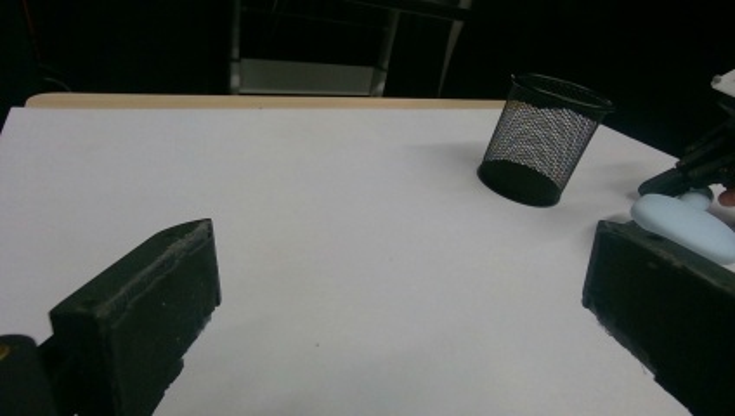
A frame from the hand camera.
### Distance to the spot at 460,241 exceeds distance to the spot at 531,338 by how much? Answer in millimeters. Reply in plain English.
The gap is 67 millimeters.

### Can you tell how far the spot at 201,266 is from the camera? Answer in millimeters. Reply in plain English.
It's about 77 millimeters away.

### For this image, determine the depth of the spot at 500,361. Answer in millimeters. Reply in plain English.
Roughly 196 millimeters.

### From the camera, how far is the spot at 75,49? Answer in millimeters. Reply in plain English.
Roughly 1140 millimeters from the viewpoint.

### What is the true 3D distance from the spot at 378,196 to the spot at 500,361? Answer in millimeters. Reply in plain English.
My estimate is 158 millimeters.

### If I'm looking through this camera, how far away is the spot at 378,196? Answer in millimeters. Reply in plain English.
About 311 millimeters from the camera.

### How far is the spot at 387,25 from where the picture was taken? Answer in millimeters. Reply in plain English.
Somewhere near 1822 millimeters.

